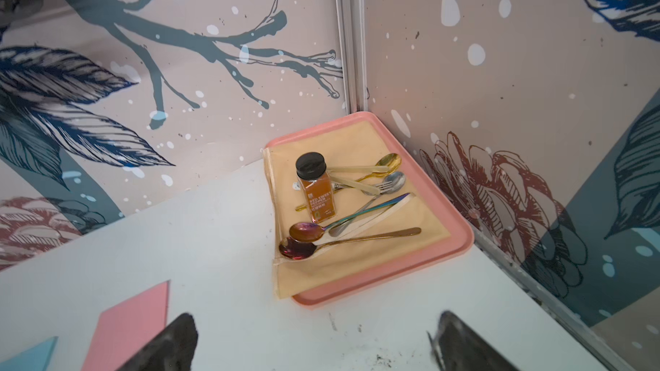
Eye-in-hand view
The tray @ (x=378, y=275) is positioned to the gripper's right.
The approach-axis offset between the TCP and the tray @ (x=378, y=275) is seven inches.
